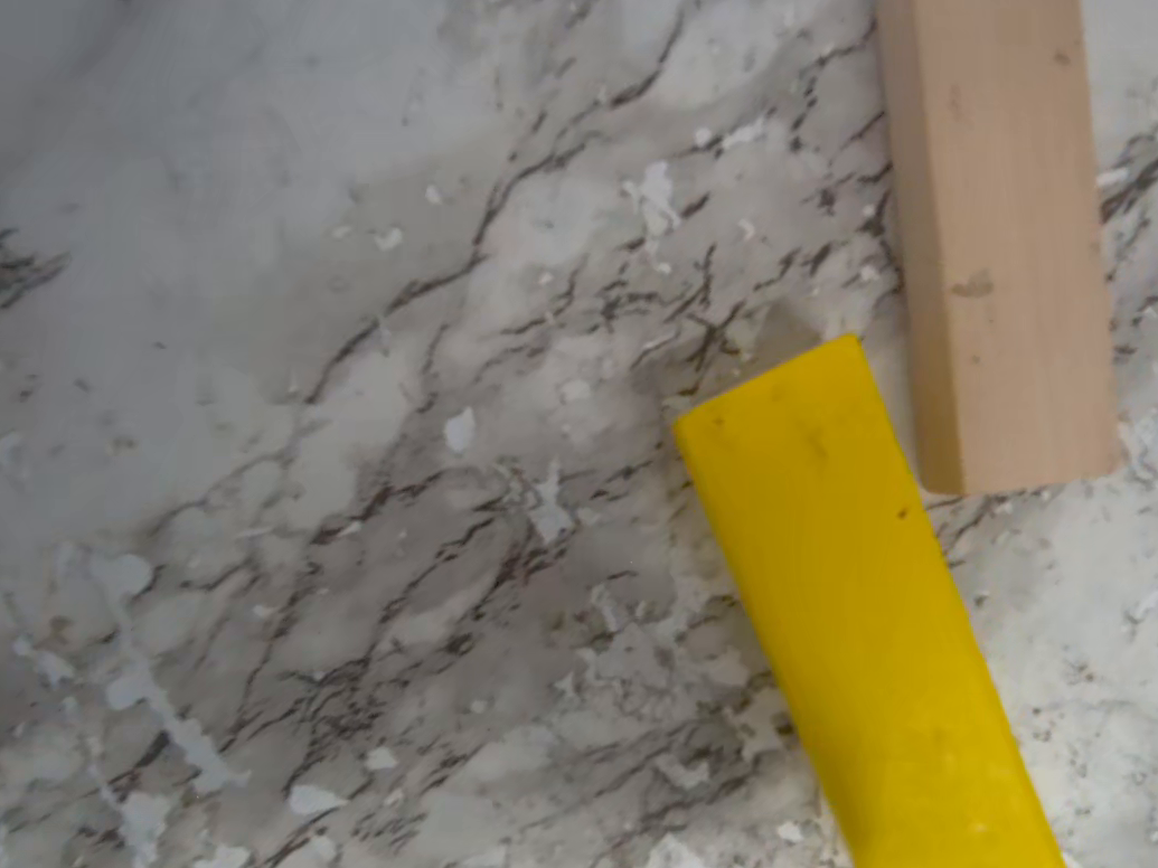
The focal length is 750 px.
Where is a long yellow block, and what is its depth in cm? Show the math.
Location: (789, 447)
Edges: (783, 695), (968, 621)
Size in pixels = sqrt((968 - 783)^2 + (695 - 621)^2) = 199 px
Real size: about 2.8 cm
Distance from the camera = focal length * real size / size in pixels = 750 * 2.8 / 199 = 10.6 cm
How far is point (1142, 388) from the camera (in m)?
0.128
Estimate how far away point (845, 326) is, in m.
0.126
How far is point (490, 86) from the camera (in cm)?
12.3
